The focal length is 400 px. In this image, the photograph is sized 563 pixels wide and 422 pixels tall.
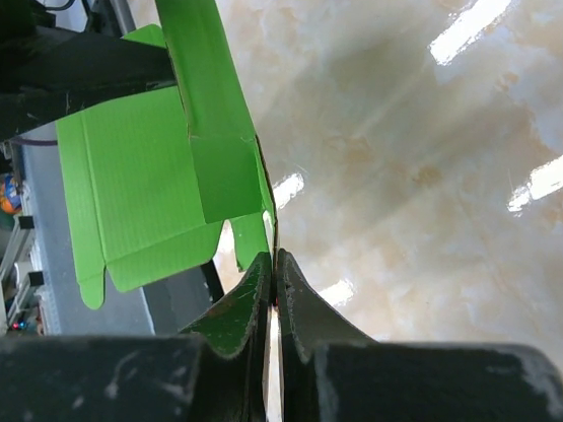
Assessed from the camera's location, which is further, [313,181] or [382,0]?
[313,181]

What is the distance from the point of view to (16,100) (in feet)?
0.433

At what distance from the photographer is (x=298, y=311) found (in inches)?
3.54

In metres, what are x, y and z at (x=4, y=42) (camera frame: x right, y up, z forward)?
(-0.109, 0.066, 0.155)

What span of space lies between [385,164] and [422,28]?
0.074 m

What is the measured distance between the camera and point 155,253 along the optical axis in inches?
8.64

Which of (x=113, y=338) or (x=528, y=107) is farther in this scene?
(x=528, y=107)

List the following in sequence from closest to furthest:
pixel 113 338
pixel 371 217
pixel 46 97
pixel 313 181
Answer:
1. pixel 113 338
2. pixel 46 97
3. pixel 371 217
4. pixel 313 181

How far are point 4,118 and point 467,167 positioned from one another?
196 millimetres

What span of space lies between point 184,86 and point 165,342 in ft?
0.379

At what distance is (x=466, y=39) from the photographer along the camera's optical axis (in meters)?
0.191

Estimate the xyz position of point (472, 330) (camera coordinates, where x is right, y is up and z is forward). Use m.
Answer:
(0.096, -0.060, 0.197)

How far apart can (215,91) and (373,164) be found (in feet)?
0.412

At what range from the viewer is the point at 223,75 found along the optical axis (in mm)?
139

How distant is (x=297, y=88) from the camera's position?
0.274 meters

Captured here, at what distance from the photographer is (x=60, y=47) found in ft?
0.503

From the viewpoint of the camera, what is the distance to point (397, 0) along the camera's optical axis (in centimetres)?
21.7

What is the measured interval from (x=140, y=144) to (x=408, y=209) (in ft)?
0.531

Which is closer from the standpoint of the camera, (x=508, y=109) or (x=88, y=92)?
(x=88, y=92)

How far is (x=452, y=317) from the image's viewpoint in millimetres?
204

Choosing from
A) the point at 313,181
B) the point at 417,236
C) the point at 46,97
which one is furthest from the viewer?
the point at 313,181

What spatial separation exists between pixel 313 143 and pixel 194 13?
0.441ft

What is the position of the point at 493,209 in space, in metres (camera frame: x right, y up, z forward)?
(0.101, 0.001, 0.187)
